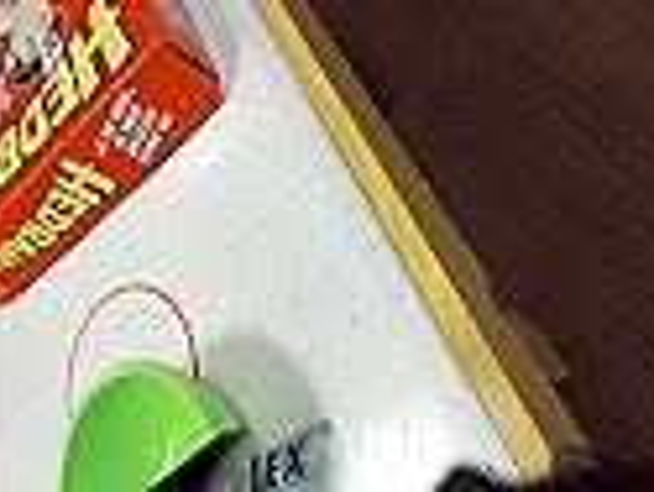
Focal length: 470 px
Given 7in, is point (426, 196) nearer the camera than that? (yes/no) No
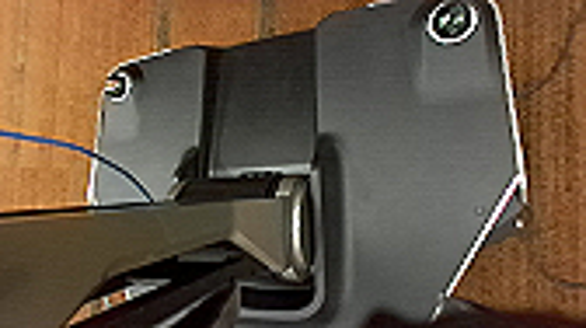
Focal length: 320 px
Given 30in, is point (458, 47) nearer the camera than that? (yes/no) Yes
